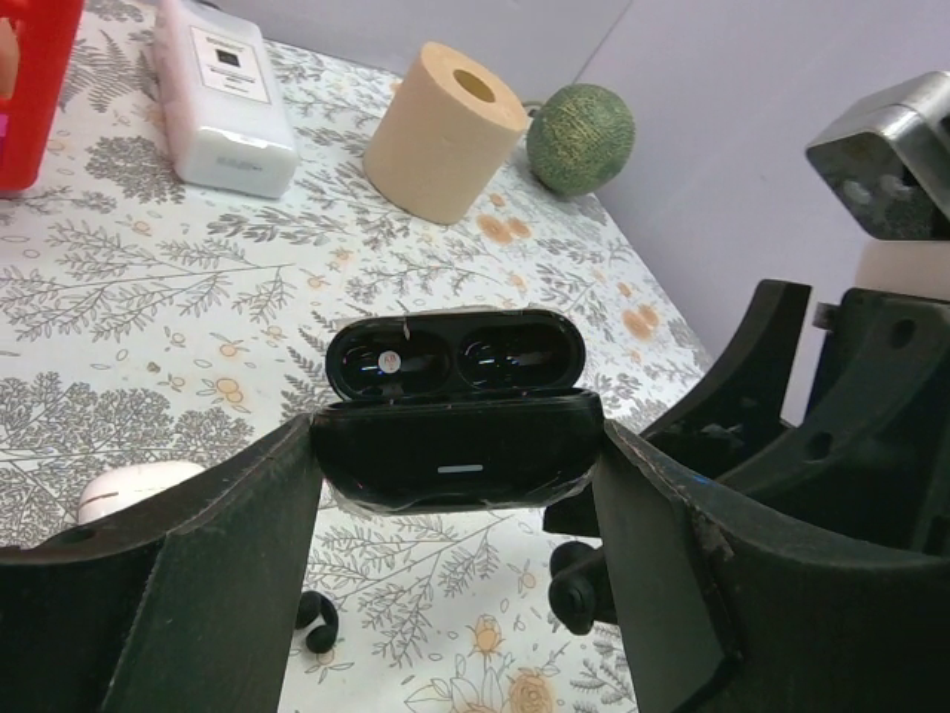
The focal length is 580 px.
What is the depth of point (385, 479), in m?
0.13
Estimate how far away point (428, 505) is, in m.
0.13
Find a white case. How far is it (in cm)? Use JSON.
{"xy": [229, 129], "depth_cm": 37.1}
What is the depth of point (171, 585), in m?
0.07
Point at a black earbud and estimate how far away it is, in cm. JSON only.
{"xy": [315, 605], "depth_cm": 26.3}
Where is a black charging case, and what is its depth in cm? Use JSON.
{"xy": [463, 415], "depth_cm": 12.6}
